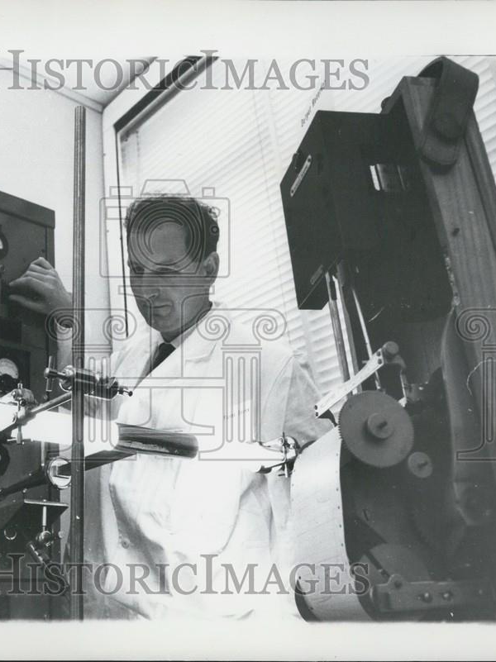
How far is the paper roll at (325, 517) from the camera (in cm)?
153.9
